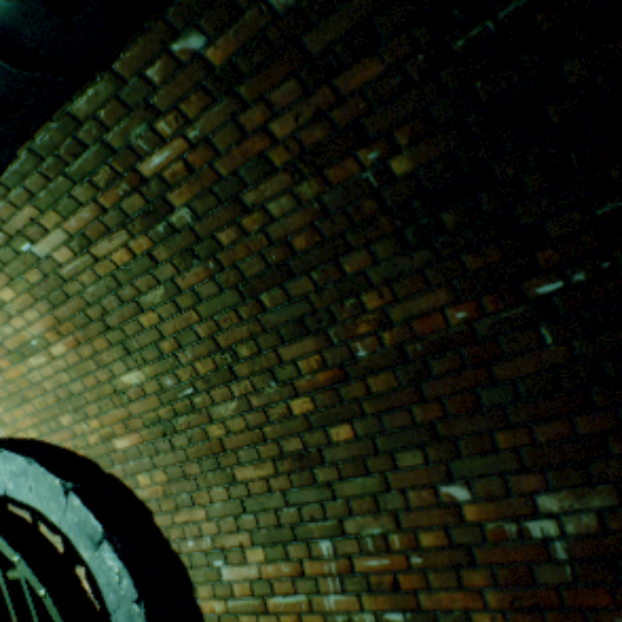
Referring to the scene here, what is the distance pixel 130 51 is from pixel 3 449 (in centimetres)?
329

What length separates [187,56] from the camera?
8.50 ft

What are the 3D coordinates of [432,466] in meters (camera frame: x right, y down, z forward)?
(0.52, 0.71, 3.12)

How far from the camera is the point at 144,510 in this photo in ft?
13.9

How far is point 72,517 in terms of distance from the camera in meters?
4.24

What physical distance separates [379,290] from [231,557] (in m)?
1.85

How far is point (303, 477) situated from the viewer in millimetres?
3514

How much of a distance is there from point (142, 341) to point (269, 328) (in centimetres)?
85

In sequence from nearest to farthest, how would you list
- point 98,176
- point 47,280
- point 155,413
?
point 98,176, point 47,280, point 155,413

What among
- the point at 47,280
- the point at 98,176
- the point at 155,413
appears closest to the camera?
the point at 98,176

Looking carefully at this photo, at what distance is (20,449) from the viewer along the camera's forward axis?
465 cm

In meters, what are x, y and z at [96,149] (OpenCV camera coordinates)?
(-0.96, -0.71, 2.96)

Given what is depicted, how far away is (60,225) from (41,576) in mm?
2330

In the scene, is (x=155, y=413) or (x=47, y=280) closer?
(x=47, y=280)

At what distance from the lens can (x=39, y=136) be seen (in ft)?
9.57

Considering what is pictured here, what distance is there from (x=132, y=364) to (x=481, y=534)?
210cm

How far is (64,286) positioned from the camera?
369cm

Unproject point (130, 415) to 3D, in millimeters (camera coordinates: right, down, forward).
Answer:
(-1151, 663, 4103)

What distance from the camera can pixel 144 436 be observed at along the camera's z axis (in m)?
4.10

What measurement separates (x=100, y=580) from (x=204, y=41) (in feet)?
10.8

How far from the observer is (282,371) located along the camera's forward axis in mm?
3444

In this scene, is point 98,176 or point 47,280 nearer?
point 98,176
